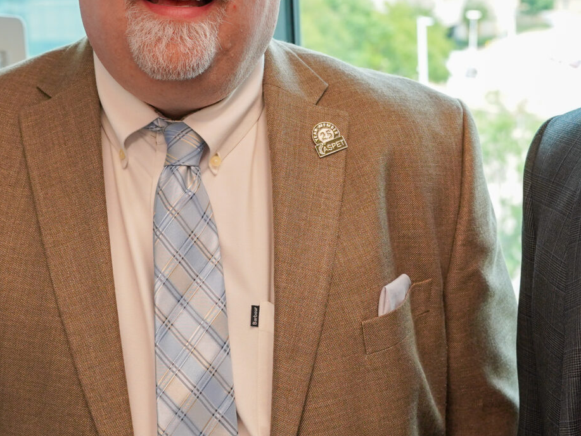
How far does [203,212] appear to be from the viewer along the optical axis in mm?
1386

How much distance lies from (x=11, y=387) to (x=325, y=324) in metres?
0.37

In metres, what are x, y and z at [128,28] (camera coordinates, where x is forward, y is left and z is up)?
(1.32, 0.19, 0.22)

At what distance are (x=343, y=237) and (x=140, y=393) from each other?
30 centimetres

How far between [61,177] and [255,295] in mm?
270

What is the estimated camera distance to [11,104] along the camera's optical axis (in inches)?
56.1

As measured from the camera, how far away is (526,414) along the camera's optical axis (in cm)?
138

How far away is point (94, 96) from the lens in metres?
1.42

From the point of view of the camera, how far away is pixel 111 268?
135 centimetres

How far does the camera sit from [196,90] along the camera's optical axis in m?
1.36

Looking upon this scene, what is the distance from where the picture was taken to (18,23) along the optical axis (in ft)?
7.24

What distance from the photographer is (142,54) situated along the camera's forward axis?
131cm

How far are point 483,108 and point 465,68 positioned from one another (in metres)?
0.08

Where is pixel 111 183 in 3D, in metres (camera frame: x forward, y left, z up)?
(1.41, 0.22, 0.04)

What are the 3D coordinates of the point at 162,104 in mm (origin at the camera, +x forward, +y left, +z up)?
(1385, 154, 137)

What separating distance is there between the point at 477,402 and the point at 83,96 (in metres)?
0.64

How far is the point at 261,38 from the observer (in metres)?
1.38

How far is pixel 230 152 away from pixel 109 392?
327 mm
